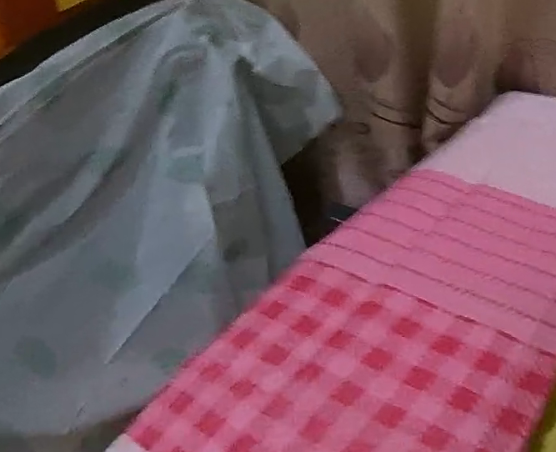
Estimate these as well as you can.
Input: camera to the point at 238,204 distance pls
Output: Somewhere near 75.3 centimetres.
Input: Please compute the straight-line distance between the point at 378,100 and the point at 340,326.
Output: Approximately 36.9 centimetres.
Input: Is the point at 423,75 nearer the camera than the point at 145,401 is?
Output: yep
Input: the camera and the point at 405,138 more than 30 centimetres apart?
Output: yep
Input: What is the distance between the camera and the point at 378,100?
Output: I'd say 58.5 centimetres.
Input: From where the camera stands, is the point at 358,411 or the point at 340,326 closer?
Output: The point at 358,411 sits closer.
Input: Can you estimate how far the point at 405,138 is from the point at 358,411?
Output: Looks like 42.0 centimetres.
